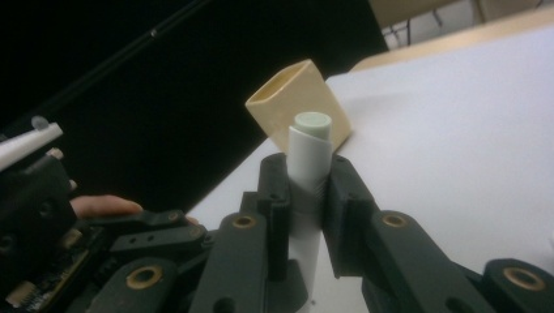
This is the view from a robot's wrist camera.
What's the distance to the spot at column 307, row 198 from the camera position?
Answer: 9 cm
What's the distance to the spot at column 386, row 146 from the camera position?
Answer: 31 cm
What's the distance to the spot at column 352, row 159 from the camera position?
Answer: 33 cm
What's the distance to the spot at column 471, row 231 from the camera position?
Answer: 19 cm
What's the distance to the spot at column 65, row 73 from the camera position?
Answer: 71 cm
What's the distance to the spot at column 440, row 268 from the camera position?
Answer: 5 cm
